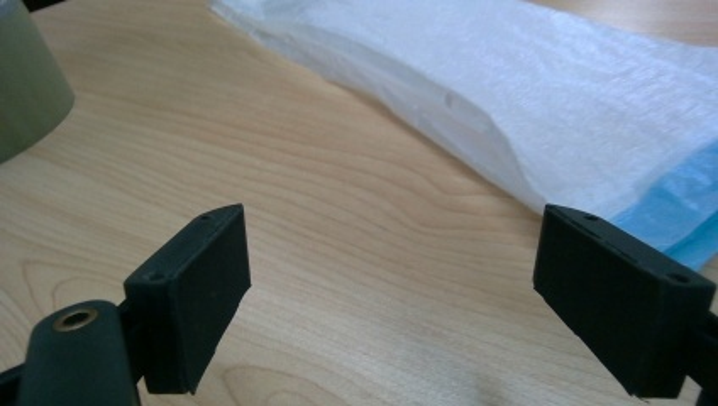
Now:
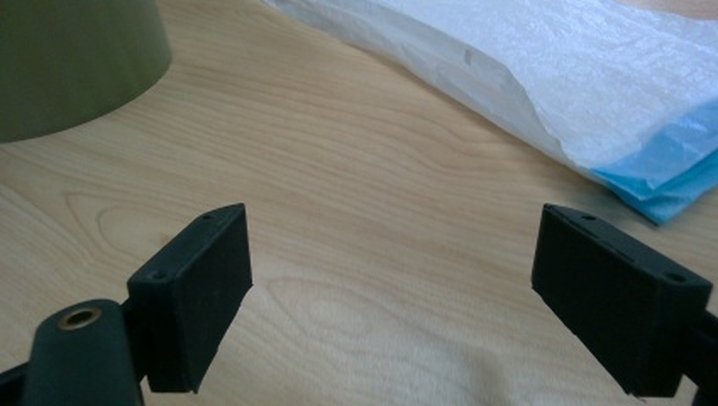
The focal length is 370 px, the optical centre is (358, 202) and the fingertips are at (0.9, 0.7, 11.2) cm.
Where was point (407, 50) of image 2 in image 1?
[388, 91]
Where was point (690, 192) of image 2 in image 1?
[694, 259]
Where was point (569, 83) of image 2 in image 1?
[560, 122]
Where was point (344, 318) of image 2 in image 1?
out of view
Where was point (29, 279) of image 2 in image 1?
out of view
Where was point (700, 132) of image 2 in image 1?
[701, 184]
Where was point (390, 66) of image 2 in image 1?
[371, 106]
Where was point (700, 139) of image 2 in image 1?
[701, 193]
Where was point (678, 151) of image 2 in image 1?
[677, 208]
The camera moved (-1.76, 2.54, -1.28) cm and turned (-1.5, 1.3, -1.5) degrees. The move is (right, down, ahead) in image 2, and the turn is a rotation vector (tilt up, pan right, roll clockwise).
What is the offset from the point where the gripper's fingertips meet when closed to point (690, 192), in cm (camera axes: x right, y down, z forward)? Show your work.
In image 1: (694, 259)
Lens distortion: small
Corrected for the turn = (694, 259) rotated by (1.5, -1.3, 1.5) degrees = (676, 257)
Shift in y = 257 − 192 = 65 px
Pixels from centre = 257 − 202 = 55 px
Depth = (focal length × move down − pixels from centre × move ahead) / shift = (370 × 2.54 − 55 × (-1.28)) / 65 = (939.8 − (-70.4)) / 65 = 1010.2 / 65 = 15.5 cm
Right of the camera ≈ 14.1 cm
Down from the camera ≈ -0.4 cm
Offset = (right, down, depth) − fingertips = (14.1, -0.4, 15.5) − (0.9, 0.7, 11.2) = (13.2, -1.1, 4.3) cm
Would closing now pinch that exact spot? no
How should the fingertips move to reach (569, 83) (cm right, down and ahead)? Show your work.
In image 1: (560, 122)
Lens distortion: small
Corrected for the turn = (560, 122) rotated by (1.5, -1.3, 1.5) degrees = (552, 118)
Shift in y = 118 − 83 = 35 px
Pixels from centre = 118 − 202 = -84 px
Depth = (focal length × move down − pixels from centre × move ahead) / shift = (370 × 2.54 − (-84) × (-1.28)) / 35 = (939.8 − 107.52) / 35 = 832.28 / 35 = 23.8 cm
Right of the camera ≈ 13.8 cm
Down from the camera ≈ -7.7 cm
Offset = (right, down, depth) − fingertips = (13.8, -7.7, 23.8) − (0.9, 0.7, 11.2) = (12.9, -8.4, 12.6) cm
Would closing now pinch that exact spot? no
